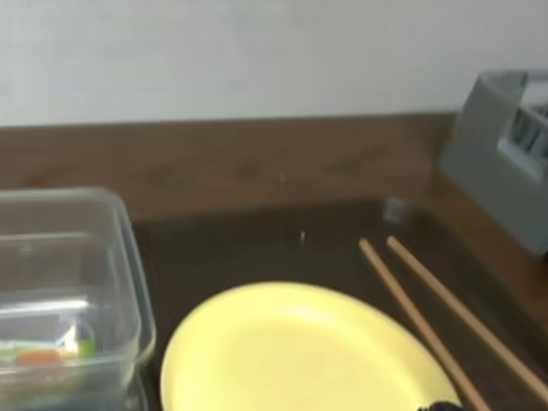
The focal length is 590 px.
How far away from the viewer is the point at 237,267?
0.46 metres

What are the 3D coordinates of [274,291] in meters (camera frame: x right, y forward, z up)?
(-0.001, 0.427, -0.062)

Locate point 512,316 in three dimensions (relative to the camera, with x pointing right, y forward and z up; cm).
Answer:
(17.7, 47.9, -8.5)

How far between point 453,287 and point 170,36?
1.119 feet

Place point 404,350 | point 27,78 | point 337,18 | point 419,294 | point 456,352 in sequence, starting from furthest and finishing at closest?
point 337,18 > point 27,78 > point 419,294 > point 456,352 > point 404,350

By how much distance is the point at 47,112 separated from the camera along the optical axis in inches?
22.27

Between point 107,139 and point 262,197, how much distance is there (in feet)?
0.56

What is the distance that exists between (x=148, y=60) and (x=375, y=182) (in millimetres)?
255

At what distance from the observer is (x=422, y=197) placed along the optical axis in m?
0.60

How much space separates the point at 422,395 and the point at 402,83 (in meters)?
0.41

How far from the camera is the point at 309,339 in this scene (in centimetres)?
41.6

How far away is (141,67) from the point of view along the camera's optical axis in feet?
1.89

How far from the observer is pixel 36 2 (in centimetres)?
50.1

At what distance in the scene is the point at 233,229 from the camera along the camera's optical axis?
19.63 inches

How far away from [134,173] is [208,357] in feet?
0.73

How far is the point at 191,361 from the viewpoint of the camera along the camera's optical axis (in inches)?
14.61

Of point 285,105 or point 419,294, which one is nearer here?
point 419,294

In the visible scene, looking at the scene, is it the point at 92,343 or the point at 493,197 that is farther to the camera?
the point at 493,197

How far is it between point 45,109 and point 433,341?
411 mm

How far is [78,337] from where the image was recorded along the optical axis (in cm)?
36.4

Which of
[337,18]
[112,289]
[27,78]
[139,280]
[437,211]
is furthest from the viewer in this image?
[337,18]

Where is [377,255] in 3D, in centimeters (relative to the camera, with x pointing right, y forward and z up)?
(8.3, 51.0, -4.2)

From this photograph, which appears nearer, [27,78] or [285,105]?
[27,78]
